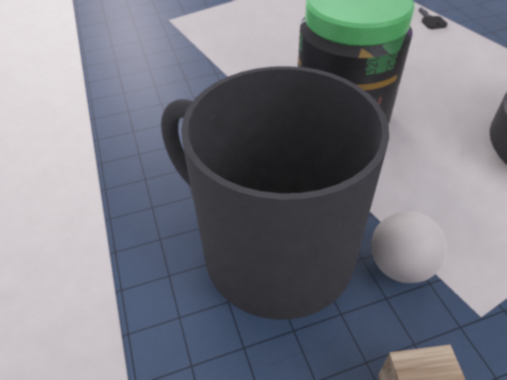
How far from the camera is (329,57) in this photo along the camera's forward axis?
0.922 feet

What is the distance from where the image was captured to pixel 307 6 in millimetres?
283

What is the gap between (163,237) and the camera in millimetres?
278

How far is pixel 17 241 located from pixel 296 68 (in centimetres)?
112.2

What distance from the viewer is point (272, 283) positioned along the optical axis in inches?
8.33

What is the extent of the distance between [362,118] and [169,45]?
28.4 centimetres

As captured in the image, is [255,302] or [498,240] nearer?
[255,302]

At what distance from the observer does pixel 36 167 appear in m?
1.315

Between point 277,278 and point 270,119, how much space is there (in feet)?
0.301

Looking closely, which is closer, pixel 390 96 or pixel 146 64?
pixel 390 96

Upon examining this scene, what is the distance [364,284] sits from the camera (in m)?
0.252

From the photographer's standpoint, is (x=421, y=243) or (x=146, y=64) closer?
(x=421, y=243)

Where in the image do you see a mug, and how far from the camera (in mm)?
(280, 153), 268 mm

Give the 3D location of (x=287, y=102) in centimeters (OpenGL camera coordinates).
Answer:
(1.8, 4.8, -24.0)

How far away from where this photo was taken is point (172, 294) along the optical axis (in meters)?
0.251

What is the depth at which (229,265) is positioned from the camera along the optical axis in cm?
21.5

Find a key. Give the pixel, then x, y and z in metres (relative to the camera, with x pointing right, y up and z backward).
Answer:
(432,20), at (0.185, 0.175, -0.453)

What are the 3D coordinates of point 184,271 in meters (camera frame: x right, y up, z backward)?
(-0.041, -0.049, -0.261)

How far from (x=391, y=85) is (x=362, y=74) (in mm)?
29
